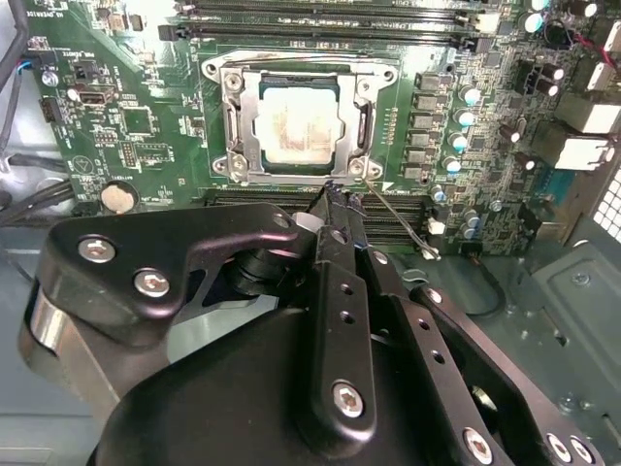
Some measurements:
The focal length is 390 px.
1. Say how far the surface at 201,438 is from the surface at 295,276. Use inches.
~2.5 inches
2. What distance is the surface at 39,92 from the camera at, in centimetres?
~20.9 centimetres
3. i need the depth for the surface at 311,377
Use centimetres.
~6.5 centimetres
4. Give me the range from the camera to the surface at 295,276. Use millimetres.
~114 millimetres
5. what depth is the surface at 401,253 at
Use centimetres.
~26.9 centimetres
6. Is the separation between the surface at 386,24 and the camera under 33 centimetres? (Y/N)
Y
